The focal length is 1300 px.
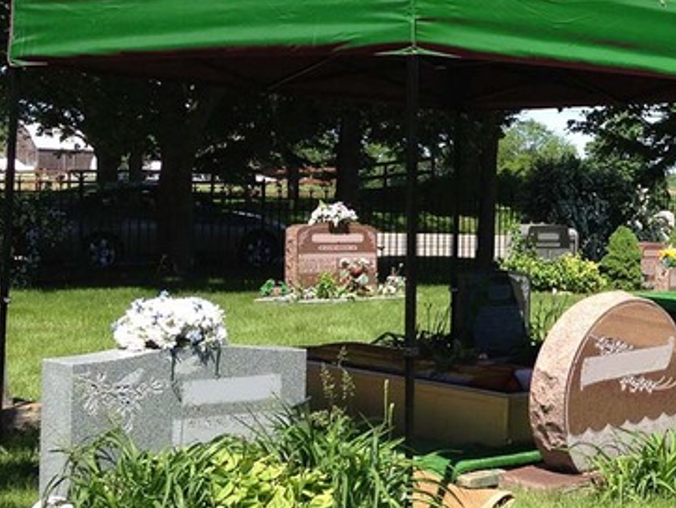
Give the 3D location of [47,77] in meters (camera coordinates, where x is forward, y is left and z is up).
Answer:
(21.11, 4.66, 2.84)

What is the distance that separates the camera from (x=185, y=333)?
5.92 meters

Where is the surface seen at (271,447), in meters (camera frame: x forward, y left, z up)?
(5.82, 0.29, -0.86)

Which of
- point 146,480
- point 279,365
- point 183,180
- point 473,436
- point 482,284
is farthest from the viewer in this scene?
point 183,180

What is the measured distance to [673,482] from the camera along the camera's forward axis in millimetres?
6533

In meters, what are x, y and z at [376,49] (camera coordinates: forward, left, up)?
(6.09, -0.18, 0.96)

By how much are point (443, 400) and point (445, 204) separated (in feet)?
104

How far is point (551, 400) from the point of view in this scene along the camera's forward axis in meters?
6.67

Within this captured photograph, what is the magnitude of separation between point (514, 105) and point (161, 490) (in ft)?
19.9

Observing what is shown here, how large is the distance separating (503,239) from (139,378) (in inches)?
1087

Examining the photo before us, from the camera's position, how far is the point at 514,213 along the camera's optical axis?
28.6m

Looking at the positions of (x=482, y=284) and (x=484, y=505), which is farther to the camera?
(x=482, y=284)

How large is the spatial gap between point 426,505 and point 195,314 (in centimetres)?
142

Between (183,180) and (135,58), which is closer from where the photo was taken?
(135,58)

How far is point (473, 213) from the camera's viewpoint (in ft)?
121

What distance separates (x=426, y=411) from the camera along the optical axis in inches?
315

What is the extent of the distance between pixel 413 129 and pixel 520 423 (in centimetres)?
243

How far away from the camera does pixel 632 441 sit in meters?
7.02

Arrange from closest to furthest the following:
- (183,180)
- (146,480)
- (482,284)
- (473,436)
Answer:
1. (146,480)
2. (473,436)
3. (482,284)
4. (183,180)

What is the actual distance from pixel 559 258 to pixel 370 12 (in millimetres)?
15980

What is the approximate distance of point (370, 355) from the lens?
8.69 metres

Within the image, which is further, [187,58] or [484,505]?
[187,58]

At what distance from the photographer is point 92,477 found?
5376 mm
